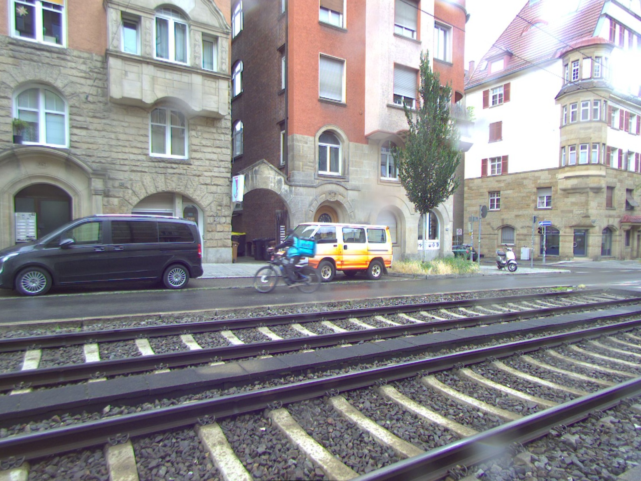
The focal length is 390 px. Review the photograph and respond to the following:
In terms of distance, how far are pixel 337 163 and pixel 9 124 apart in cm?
1301

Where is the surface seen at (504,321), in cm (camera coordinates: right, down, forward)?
(328, 139, 720)

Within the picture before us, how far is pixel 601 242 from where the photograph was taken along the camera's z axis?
35.8 metres

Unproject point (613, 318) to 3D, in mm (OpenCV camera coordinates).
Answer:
(6096, 1571, 8495)

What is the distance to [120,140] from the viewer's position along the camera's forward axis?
545 inches

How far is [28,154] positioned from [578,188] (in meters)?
36.7

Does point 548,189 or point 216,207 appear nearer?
point 216,207

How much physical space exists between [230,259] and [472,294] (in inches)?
393

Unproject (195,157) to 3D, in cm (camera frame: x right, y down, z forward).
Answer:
(-493, -313, 1531)

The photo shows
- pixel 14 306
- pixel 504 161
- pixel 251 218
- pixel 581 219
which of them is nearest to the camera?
pixel 14 306

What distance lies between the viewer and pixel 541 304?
34.4 ft

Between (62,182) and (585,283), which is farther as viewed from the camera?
(585,283)

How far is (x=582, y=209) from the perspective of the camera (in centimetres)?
3284

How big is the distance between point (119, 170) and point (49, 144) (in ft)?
7.33

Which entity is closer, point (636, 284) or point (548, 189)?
point (636, 284)

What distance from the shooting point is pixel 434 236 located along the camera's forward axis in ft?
77.6

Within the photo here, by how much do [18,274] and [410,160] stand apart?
13.7m

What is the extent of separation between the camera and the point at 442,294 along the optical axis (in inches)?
414

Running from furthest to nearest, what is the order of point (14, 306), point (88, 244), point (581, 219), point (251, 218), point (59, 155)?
1. point (581, 219)
2. point (251, 218)
3. point (59, 155)
4. point (88, 244)
5. point (14, 306)

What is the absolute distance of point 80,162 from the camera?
12871 mm

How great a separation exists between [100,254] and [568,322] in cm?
1033

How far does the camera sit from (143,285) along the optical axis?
10.4 meters

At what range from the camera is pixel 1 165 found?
39.3 feet
